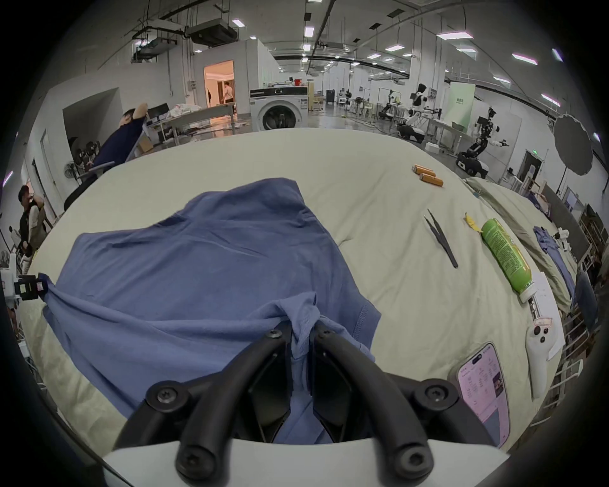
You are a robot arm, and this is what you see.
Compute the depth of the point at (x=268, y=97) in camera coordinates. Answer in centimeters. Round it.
139 centimeters

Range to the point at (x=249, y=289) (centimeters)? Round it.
18 centimeters

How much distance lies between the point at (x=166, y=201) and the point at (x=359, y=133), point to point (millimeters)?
862 millimeters

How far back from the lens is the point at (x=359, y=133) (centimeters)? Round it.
76 centimeters

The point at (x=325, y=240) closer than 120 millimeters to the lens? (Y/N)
N

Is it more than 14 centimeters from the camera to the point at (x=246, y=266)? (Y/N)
Y

